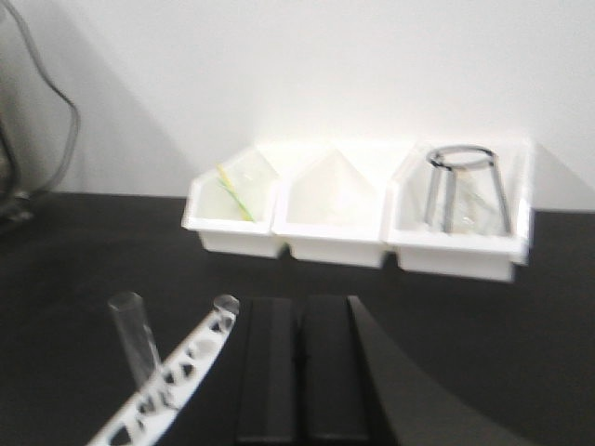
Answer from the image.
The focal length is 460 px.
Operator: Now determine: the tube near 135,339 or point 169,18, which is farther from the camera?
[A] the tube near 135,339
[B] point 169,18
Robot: B
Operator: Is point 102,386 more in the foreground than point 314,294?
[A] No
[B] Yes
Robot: B
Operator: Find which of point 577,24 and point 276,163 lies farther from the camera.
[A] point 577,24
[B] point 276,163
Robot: B
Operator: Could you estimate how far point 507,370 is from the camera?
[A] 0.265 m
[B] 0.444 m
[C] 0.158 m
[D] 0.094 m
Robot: B
